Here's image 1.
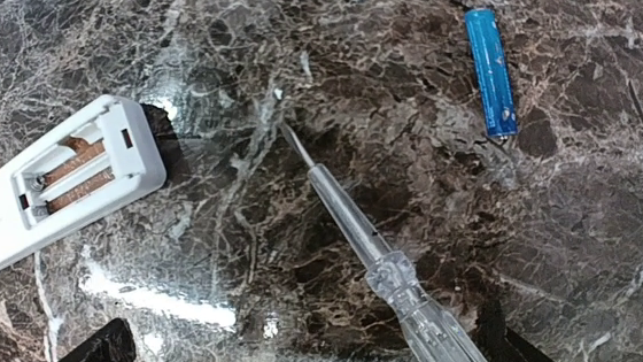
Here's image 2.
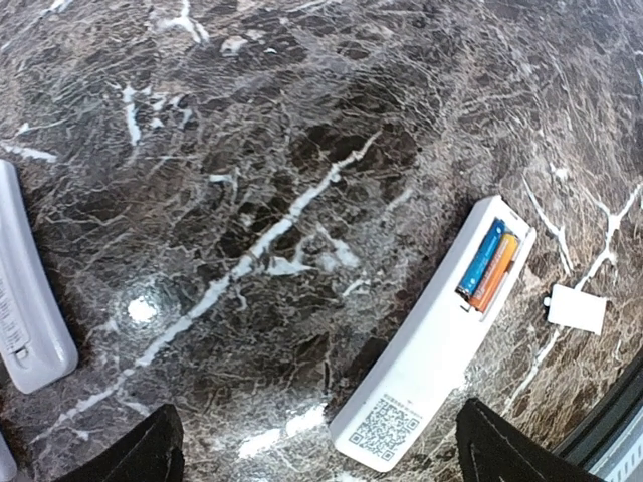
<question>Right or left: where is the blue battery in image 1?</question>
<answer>Right</answer>
